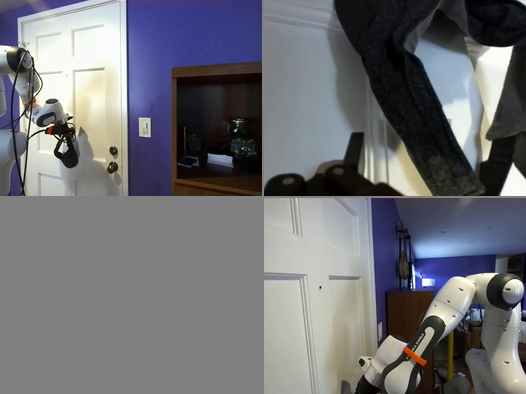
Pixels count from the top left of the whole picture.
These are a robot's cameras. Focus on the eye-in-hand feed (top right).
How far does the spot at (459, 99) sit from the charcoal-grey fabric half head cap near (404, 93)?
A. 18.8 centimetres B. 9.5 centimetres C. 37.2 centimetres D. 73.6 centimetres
B.
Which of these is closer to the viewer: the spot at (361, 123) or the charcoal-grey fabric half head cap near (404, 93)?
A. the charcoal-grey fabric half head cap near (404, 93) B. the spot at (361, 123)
A.
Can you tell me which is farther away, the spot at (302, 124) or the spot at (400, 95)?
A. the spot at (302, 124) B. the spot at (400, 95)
A.
